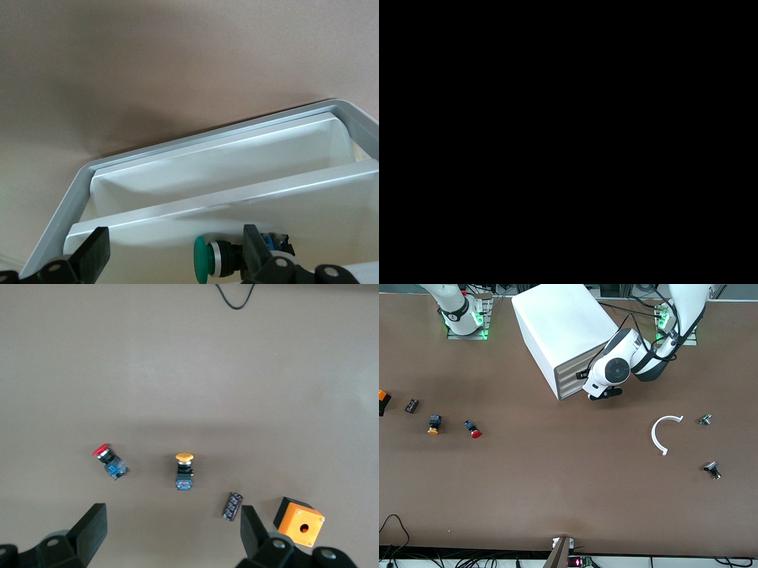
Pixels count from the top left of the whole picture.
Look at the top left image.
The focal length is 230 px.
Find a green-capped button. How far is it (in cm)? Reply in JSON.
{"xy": [207, 256], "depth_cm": 18.6}
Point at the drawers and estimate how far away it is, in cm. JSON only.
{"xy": [175, 254], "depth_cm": 21.3}
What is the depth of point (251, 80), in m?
0.209
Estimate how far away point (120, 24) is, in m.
0.183
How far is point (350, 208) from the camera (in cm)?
18.0
